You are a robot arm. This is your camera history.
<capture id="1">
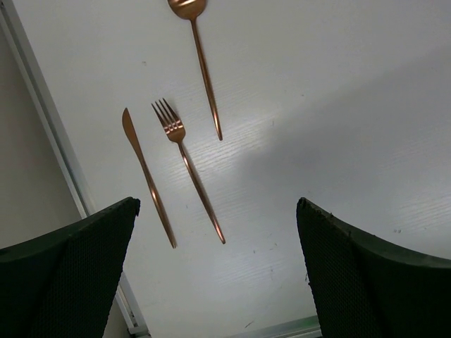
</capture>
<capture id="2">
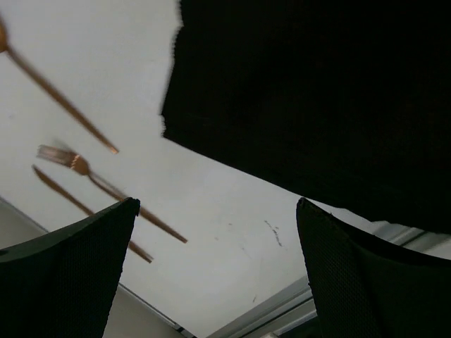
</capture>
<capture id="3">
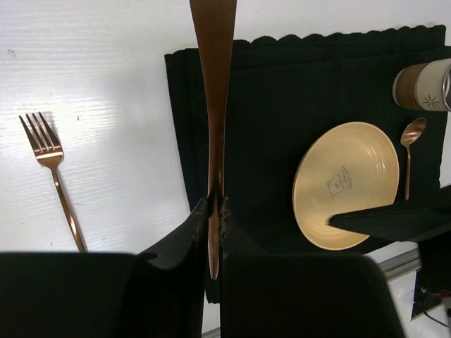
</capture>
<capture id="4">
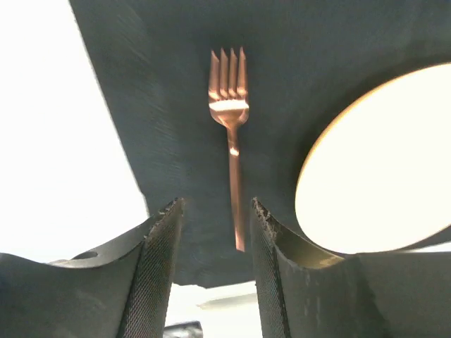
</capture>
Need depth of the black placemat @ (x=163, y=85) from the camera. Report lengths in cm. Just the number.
20.7
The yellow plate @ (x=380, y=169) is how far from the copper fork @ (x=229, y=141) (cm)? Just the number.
15.4
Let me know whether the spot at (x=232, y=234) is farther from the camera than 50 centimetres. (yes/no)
no
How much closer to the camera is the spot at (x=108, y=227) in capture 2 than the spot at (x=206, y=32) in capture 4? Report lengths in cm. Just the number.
7.2
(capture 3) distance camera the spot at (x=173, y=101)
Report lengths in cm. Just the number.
32.8
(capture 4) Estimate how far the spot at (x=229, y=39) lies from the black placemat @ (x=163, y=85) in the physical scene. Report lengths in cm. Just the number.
5.9
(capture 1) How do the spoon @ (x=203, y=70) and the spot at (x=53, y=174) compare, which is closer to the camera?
spoon @ (x=203, y=70)
